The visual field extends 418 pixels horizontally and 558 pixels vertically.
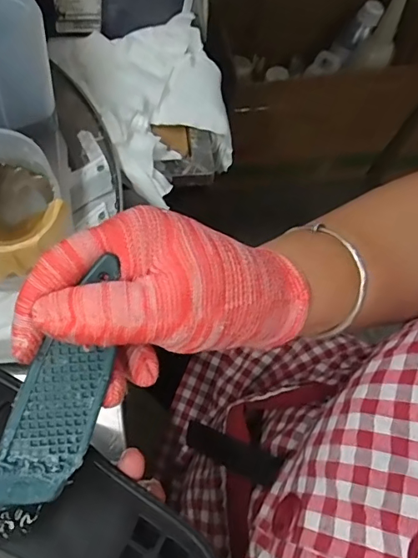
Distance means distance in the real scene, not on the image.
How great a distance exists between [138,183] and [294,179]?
847 mm

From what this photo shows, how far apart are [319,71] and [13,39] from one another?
1.065 meters

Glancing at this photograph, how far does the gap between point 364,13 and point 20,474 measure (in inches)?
51.30

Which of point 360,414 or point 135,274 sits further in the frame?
point 360,414

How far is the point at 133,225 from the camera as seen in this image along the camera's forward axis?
198mm

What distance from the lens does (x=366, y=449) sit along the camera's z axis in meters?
0.249

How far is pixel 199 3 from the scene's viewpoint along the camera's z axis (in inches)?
18.73

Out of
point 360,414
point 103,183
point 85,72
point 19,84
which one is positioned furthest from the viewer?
point 85,72

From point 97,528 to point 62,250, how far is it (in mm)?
133

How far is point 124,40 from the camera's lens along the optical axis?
1.564ft

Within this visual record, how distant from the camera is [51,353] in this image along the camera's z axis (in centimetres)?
19.9

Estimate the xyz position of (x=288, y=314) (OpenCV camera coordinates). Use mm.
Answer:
(35, 16, 233)

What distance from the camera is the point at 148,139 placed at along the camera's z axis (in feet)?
1.445

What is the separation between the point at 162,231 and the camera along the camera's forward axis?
0.199 metres

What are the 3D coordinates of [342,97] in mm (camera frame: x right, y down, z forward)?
(270, -379, 1046)

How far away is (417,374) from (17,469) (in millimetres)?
192

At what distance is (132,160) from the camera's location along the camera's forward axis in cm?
42.9

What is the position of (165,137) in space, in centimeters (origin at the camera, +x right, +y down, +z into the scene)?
(-4.5, -14.2, 47.8)

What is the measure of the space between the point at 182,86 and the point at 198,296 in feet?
1.133

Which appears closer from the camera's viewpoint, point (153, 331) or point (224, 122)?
point (153, 331)

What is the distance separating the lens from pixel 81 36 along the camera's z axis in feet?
1.566

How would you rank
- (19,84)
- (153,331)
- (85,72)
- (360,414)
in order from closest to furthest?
(153,331)
(360,414)
(19,84)
(85,72)

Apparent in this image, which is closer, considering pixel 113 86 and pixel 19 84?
pixel 19 84
